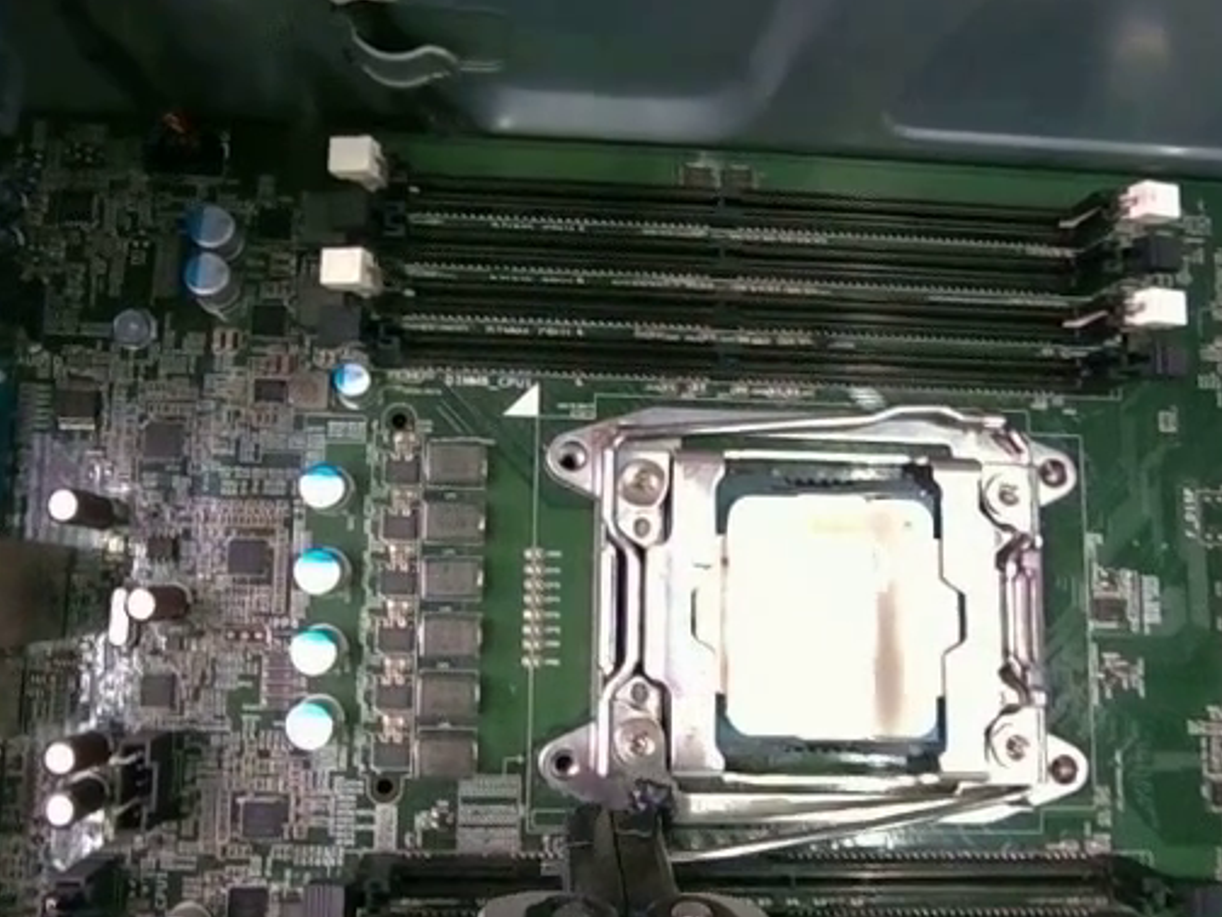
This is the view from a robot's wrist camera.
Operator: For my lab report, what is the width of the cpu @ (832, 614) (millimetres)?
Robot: 44 millimetres
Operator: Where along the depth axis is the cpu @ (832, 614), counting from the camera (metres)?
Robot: 0.174 metres
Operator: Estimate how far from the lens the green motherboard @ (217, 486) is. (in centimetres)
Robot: 17.7 centimetres
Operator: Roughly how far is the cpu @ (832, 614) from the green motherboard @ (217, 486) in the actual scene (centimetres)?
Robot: 11.5 centimetres
